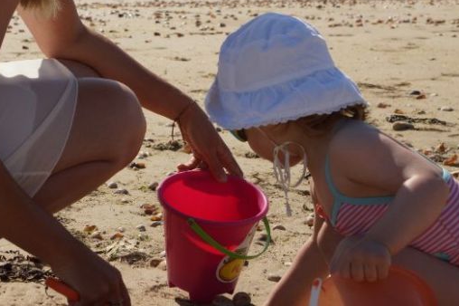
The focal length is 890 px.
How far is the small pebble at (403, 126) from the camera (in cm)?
430.1
